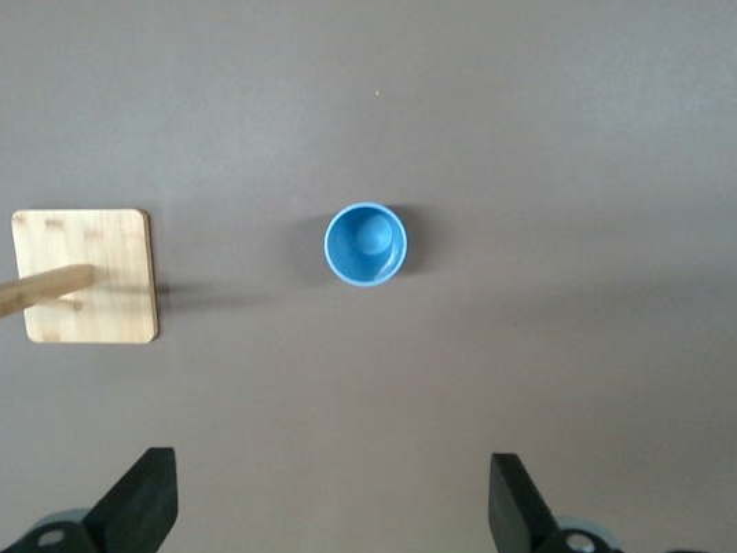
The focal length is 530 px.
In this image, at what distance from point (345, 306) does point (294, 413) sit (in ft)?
0.498

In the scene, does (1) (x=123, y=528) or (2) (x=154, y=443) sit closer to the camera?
(1) (x=123, y=528)

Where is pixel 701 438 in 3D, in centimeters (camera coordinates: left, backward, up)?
(-40.3, -63.7, -19.5)

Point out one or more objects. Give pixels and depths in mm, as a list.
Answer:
- cup [366,246]: 612 mm

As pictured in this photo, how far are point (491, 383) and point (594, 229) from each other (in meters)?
0.214

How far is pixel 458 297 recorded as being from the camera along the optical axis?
62.1 centimetres

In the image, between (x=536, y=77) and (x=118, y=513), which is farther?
(x=536, y=77)

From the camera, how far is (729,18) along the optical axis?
0.552m

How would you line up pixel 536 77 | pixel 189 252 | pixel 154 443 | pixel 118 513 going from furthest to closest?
pixel 154 443
pixel 189 252
pixel 536 77
pixel 118 513

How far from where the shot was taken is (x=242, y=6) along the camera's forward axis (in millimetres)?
573

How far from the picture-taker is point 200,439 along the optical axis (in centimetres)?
67.1

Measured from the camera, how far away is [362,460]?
0.665 m

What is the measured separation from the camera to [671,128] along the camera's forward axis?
574 millimetres

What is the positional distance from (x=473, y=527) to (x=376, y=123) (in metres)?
0.513

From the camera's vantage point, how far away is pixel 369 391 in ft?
2.124

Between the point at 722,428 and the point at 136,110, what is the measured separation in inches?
30.73

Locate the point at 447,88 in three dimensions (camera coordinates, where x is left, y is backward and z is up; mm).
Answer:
(-86, -579, 204)

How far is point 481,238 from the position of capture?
60.7 cm
